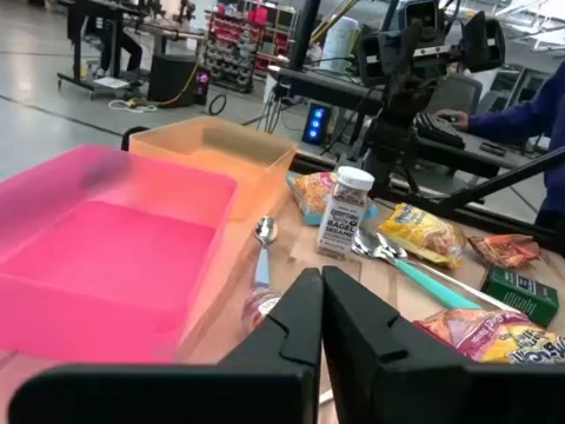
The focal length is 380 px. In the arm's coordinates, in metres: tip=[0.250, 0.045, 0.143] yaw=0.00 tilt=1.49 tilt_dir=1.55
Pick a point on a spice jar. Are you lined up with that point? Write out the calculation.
Spice jar: at (349, 199)
Spot straight below the gripper: below the image
Offset right in the image ≈ 0.085 m
Offset up in the image ≈ 0.324 m
Image right, in the arm's axes = (cos(yaw), sin(yaw)) = (cos(0.00), sin(0.00)) = (1.000, 0.000)
Image up, in the arm's axes = (-sin(yaw), cos(yaw)) = (0.000, 1.000)
Move = offset right × image right + offset up × image up = 0.085 × (1.000, 0.000) + 0.324 × (0.000, 1.000) = (0.085, 0.324) m
Target = tip + move = (0.250, 0.045) + (0.085, 0.324) = (0.335, 0.369) m
Length of the move = √(0.085² + 0.324²) = 0.335 m
Lined up (within 0.02 m)? 0.335 ≥ 0.02, so no
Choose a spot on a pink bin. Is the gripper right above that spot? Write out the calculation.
Pink bin: at (55, 265)
Spot straight below the gripper: below the image
Offset right in the image ≈ -0.186 m
Offset up in the image ≈ 0.200 m
Image right, in the arm's axes = (cos(yaw), sin(yaw)) = (cos(0.00), sin(0.00)) = (1.000, 0.000)
Image up, in the arm's axes = (-sin(yaw), cos(yaw)) = (0.000, 1.000)
Move = offset right × image right + offset up × image up = -0.186 × (1.000, 0.000) + 0.200 × (0.000, 1.000) = (-0.186, 0.200) m
Target = tip + move = (0.250, 0.045) + (-0.186, 0.200) = (0.064, 0.245) m
Length of the move = √((-0.186)² + 0.200²) = 0.273 m
Lined up (within 0.02 m)? 0.273 ≥ 0.02, so no
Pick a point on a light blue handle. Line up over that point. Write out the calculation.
Light blue handle: at (453, 300)
Spot straight below the gripper: below the image
Offset right in the image ≈ 0.219 m
Offset up in the image ≈ 0.259 m
Image right, in the arm's axes = (cos(yaw), sin(yaw)) = (cos(0.00), sin(0.00)) = (1.000, 0.000)
Image up, in the arm's axes = (-sin(yaw), cos(yaw)) = (0.000, 1.000)
Move = offset right × image right + offset up × image up = 0.219 × (1.000, 0.000) + 0.259 × (0.000, 1.000) = (0.219, 0.259) m
Target = tip + move = (0.250, 0.045) + (0.219, 0.259) = (0.469, 0.304) m
Length of the move = √(0.219² + 0.259²) = 0.339 m
Lined up to begin with (within 0.02 m)? 0.339 ≥ 0.02, so no
